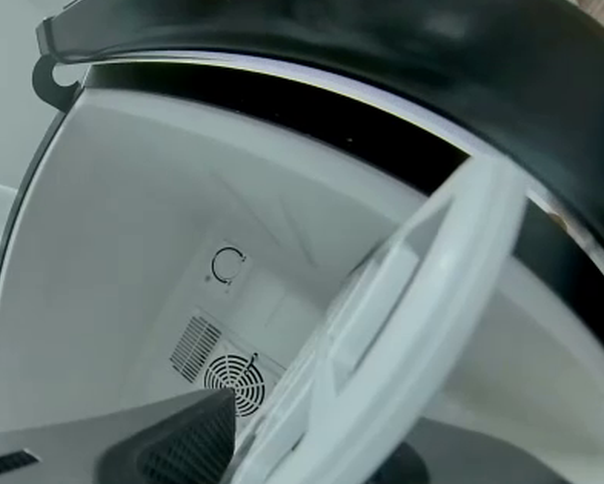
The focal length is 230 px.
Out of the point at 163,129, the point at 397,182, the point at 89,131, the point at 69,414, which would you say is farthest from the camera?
the point at 69,414

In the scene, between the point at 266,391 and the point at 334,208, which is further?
the point at 266,391

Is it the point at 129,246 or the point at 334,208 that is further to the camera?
the point at 129,246

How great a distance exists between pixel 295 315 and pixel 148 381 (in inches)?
9.59

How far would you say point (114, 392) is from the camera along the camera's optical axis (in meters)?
0.219

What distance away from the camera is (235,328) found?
25.6 centimetres

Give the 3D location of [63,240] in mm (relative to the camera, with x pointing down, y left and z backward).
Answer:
(-9, 175, -121)

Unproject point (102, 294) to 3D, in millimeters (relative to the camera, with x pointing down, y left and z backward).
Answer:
(44, 189, -169)

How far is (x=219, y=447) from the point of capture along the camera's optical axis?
7.1 cm

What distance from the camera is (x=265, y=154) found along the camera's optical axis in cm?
6.9

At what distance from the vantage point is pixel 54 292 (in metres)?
0.122

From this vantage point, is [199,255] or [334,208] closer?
[334,208]

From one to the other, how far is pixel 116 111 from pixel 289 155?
0.329 ft

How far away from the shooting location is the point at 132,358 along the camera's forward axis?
24.0 cm

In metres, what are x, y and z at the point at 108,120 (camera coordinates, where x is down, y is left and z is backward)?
(-0.076, 0.108, -0.103)

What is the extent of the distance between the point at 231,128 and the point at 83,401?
34.8 centimetres

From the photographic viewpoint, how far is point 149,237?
20.3cm

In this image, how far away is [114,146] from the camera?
0.436 feet

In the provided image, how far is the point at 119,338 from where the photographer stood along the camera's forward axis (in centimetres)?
20.7

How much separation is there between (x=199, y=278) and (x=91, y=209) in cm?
16.0

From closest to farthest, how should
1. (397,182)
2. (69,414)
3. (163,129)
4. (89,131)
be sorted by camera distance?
1. (397,182)
2. (163,129)
3. (89,131)
4. (69,414)

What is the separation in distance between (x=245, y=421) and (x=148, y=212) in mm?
260

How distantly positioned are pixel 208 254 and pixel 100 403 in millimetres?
264
